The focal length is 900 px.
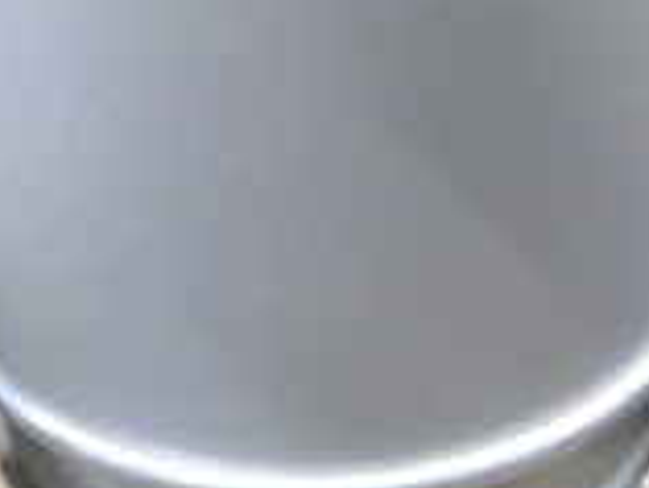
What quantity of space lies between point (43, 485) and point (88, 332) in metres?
0.02

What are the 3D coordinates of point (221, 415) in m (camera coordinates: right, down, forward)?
(-0.008, 0.013, 0.068)

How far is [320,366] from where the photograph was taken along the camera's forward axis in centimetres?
6.5

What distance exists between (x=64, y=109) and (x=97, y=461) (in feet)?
0.10

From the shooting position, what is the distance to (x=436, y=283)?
0.209 feet

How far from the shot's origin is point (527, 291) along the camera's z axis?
6.7 cm

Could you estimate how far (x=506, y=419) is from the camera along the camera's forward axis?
0.237 ft

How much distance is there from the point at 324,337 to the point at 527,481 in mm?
24

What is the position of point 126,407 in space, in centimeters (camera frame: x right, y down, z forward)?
(-1.6, 1.3, 7.0)

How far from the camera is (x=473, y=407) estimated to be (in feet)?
0.23

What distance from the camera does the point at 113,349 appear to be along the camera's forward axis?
0.07m

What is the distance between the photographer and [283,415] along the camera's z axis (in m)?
0.07

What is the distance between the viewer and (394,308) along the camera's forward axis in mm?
64

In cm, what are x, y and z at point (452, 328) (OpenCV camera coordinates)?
(0.9, 0.6, 6.6)

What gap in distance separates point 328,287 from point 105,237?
0.02 meters

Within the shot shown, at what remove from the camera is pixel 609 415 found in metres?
0.08
